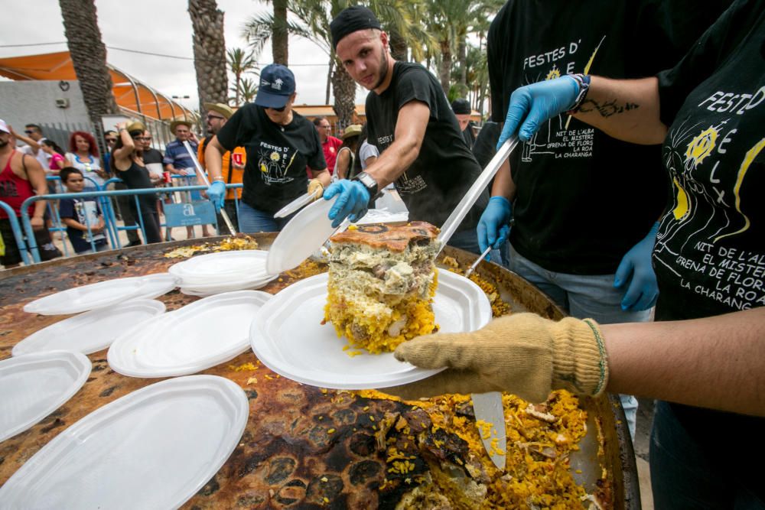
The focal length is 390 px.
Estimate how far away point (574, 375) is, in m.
0.33
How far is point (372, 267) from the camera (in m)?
0.52
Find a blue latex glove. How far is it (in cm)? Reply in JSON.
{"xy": [639, 274], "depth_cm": 57.0}
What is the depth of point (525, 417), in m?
0.51
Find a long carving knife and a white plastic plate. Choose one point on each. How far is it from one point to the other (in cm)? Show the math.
Long carving knife: pixel (491, 425), depth: about 47.6 cm
White plastic plate: pixel (323, 348), depth: about 49.0 cm
Difference across the image: about 22.4 cm
Depth difference = 49.0 - 47.6 = 1.4 cm
Distance = sqrt(difference across the image^2 + depth difference^2) = sqrt(22.4^2 + 1.4^2) = 22.4 cm
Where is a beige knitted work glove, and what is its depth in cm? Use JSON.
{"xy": [509, 359], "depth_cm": 34.2}
